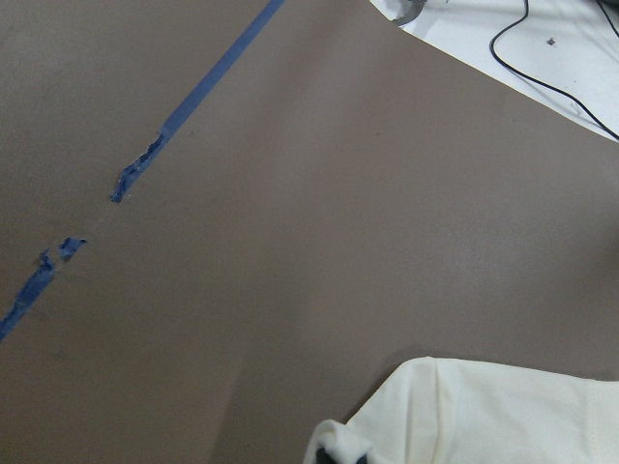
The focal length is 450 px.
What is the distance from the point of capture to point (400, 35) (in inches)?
14.89

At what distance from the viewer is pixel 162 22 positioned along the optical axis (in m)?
0.325

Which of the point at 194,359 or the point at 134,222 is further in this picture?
the point at 134,222

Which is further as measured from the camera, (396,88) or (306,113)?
(396,88)

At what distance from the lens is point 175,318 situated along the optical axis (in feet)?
0.788

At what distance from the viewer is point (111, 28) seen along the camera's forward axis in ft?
1.025

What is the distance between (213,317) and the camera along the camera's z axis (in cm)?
24.5

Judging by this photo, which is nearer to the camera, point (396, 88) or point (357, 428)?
point (357, 428)

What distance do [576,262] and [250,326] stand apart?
23.5 cm

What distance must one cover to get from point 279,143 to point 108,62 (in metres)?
0.125

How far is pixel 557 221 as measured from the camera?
0.330m

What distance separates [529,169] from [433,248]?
0.384 feet

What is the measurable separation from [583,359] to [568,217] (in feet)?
0.345

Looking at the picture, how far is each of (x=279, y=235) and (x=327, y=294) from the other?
0.152 feet

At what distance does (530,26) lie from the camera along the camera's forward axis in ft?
1.993

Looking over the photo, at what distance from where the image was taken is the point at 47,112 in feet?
0.899

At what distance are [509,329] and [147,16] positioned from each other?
32.8 centimetres

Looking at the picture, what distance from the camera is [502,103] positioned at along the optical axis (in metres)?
0.371

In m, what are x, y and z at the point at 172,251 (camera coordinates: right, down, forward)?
(-0.078, 0.010, 0.255)

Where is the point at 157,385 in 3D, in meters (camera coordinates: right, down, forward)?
(-0.076, 0.075, 0.224)

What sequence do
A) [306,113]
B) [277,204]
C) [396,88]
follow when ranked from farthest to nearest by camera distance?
[396,88]
[306,113]
[277,204]

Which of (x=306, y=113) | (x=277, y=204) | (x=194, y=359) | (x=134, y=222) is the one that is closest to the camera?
(x=194, y=359)

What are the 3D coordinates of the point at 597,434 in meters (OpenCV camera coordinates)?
(0.170, 0.119, 0.265)
